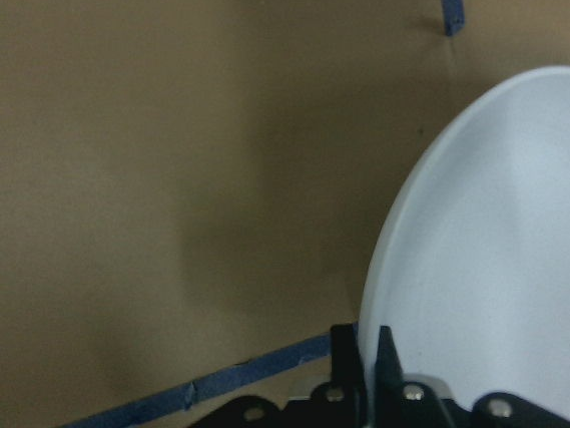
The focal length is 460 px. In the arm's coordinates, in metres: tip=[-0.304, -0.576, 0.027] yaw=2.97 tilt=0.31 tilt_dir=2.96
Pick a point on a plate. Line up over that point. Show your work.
Plate: pixel (504, 278)
Spot straight below the gripper: (328, 319)
Error right in the image ~ 0.077 m
Error up in the image ~ 0.012 m
Image right, in the arm's axes = (cos(yaw), sin(yaw)) = (cos(2.97), sin(2.97)) = (-0.985, 0.171)
Image up, in the arm's axes = (-sin(yaw), cos(yaw)) = (-0.171, -0.985)
Move = error right * image right + error up * image up = 0.077 * (-0.985, 0.171) + 0.012 * (-0.171, -0.985) = (-0.078, 0.001) m
New position = tip + move = (-0.304, -0.576) + (-0.078, 0.001) = (-0.382, -0.575) m
Distance to move = sqrt((-0.078)**2 + 0.001**2) = 0.078 m
Already lined up (within 0.02 m)? 0.078 >= 0.02, so no
